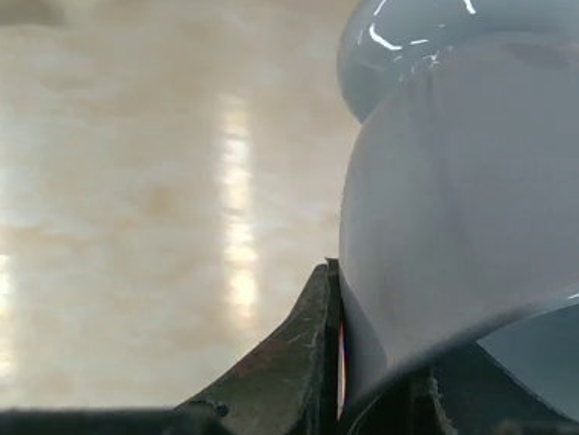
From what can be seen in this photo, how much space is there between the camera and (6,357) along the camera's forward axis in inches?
16.19

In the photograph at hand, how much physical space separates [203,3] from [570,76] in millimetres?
273

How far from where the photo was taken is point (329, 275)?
131mm

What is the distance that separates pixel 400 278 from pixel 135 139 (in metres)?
0.29

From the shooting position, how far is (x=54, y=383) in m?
0.41

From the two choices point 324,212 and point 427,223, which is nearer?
point 427,223

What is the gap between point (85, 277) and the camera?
1.300ft

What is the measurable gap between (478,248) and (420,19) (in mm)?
64

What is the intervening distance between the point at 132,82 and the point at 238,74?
0.06m

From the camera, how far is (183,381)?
40.7 cm

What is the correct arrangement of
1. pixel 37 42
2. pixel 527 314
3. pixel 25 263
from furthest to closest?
pixel 25 263 > pixel 37 42 > pixel 527 314

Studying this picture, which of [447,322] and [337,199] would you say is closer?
[447,322]

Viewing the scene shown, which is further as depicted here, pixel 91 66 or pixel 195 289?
pixel 195 289

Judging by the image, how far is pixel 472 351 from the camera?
0.09 meters

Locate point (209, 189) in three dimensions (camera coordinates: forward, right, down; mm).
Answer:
(378, -42, -16)

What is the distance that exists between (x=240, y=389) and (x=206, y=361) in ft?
1.08

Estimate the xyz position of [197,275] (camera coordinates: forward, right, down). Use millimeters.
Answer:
(391, -50, 33)

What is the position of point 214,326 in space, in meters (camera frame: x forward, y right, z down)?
(0.397, -0.041, 0.062)

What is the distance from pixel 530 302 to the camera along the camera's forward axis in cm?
8.8

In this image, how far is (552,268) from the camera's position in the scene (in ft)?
0.29

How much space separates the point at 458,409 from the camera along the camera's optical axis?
0.07 meters

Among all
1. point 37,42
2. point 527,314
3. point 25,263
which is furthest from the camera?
point 25,263

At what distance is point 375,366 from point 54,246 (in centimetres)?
32.8
